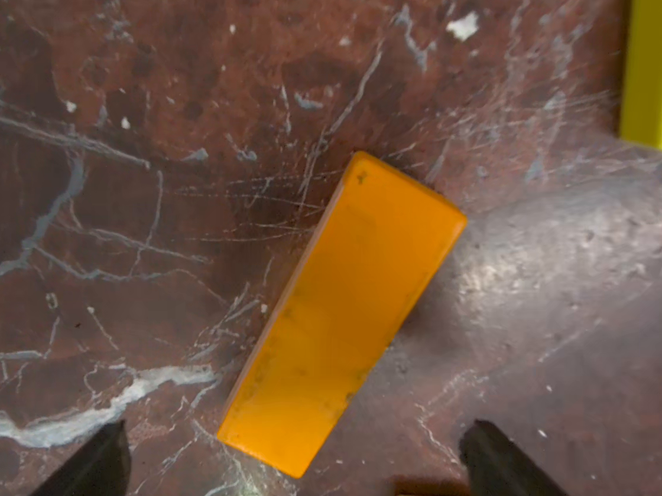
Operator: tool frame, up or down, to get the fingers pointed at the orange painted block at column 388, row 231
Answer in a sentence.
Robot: In the tool frame, pointing straight at the orange painted block at column 388, row 231 requires the gripper to move up.
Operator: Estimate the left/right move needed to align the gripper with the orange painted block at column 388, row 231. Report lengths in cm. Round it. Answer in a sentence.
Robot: The side offset from the fingertips to the orange painted block at column 388, row 231 works out to 2 centimetres to the right.
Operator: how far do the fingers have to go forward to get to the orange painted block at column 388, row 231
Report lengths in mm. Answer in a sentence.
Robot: In the pointing direction, the distance still to close between the jaws and the orange painted block at column 388, row 231 is 20 millimetres.
